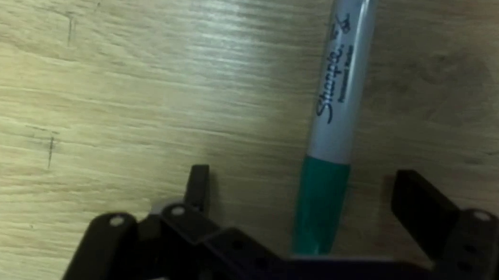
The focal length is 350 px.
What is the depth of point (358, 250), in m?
0.174
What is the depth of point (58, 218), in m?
0.184
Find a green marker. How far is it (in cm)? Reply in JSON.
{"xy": [336, 99], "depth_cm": 14.5}
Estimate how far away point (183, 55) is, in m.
0.168
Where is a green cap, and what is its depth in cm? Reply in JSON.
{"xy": [322, 200], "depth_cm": 15.1}
